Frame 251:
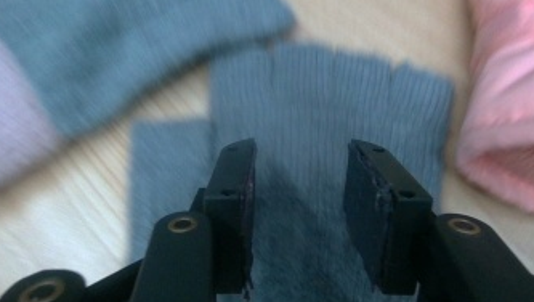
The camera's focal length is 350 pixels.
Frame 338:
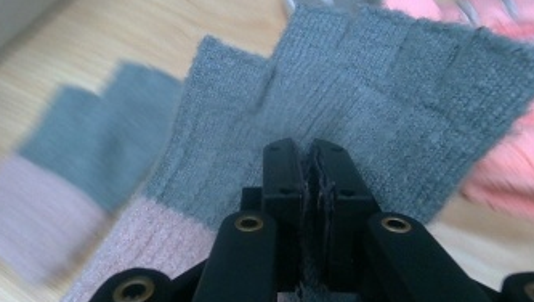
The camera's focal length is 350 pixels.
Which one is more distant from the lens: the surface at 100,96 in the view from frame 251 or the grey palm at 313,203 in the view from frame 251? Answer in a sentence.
It would be the surface at 100,96 in the view from frame 251.
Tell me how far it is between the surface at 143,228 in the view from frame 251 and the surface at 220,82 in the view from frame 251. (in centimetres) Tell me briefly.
Estimated: 6.2 centimetres.
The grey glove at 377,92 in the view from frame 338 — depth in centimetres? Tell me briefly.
Roughly 11.7 centimetres.
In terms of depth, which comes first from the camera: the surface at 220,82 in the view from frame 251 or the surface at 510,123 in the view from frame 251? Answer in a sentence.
It looks like the surface at 510,123 in the view from frame 251 is nearer.
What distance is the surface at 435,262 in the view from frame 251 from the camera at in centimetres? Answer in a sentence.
It's about 6.5 centimetres away.
